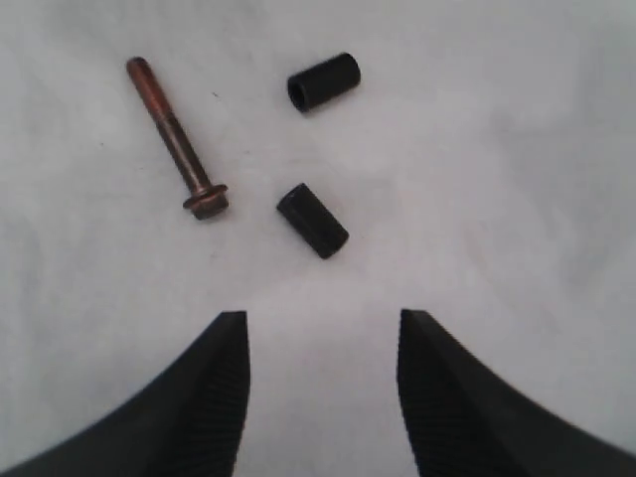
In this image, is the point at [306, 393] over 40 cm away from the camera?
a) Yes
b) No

b

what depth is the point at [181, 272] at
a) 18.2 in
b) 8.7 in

b

